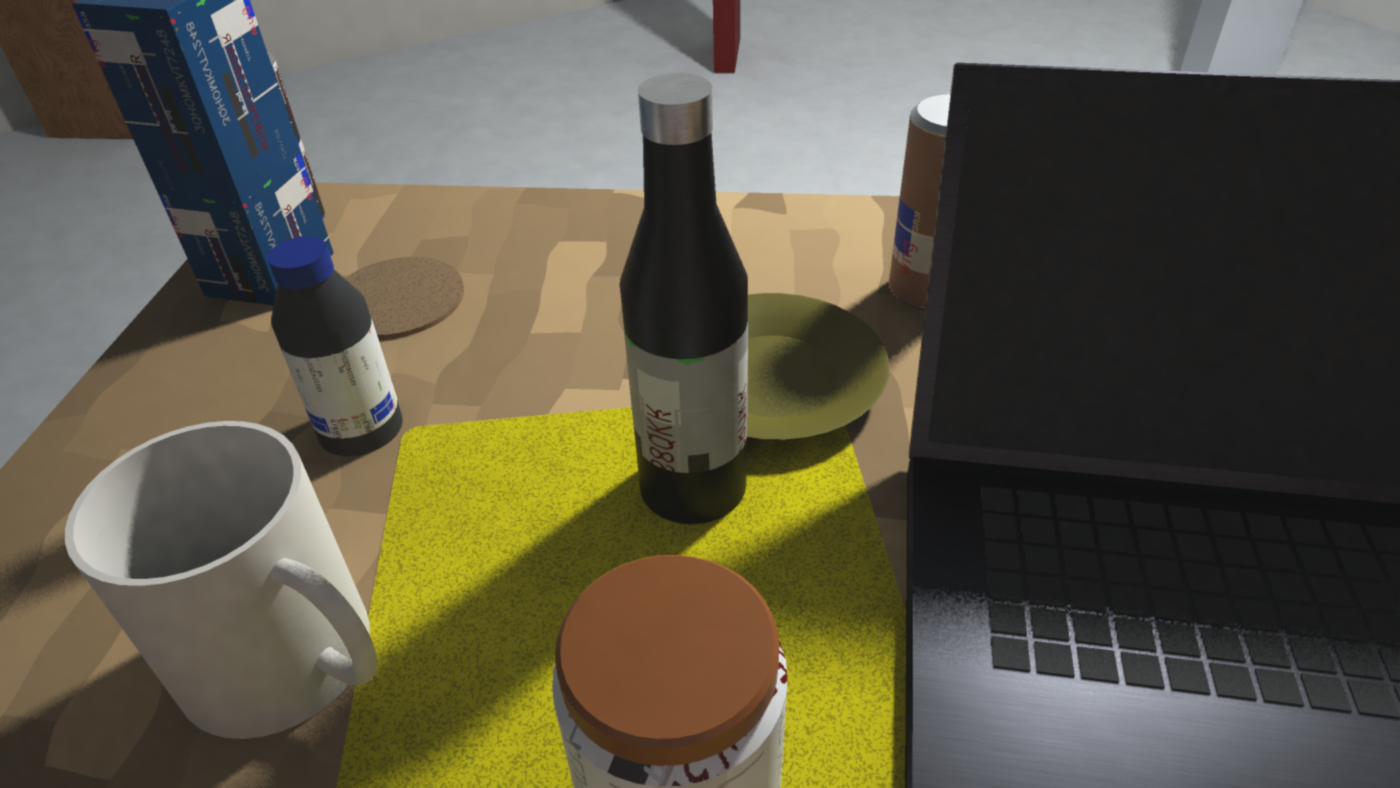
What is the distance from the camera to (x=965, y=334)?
505 mm

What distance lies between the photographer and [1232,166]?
46.2 cm

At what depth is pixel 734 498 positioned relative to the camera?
514 mm

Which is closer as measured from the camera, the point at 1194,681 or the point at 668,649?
the point at 668,649

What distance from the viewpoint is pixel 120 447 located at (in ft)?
1.870

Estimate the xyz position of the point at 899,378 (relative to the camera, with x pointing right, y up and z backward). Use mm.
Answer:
(125, 10, -598)

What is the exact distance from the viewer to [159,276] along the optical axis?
5.908ft

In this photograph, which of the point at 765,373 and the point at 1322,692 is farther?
the point at 765,373

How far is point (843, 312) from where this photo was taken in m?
0.624

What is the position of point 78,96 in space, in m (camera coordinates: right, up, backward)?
(-1.421, 0.680, -2.175)

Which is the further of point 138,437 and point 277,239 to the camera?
point 277,239

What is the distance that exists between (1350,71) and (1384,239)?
7.820 feet

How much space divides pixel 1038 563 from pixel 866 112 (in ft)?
6.359

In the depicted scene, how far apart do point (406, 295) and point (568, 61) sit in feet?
6.628

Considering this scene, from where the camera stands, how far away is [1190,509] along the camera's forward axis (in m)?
0.494

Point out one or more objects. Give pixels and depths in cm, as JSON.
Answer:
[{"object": "box", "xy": [208, 133], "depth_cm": 58.7}, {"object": "coaster", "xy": [408, 294], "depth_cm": 67.4}]

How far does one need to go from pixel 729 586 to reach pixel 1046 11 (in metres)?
2.803

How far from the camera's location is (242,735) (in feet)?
1.389
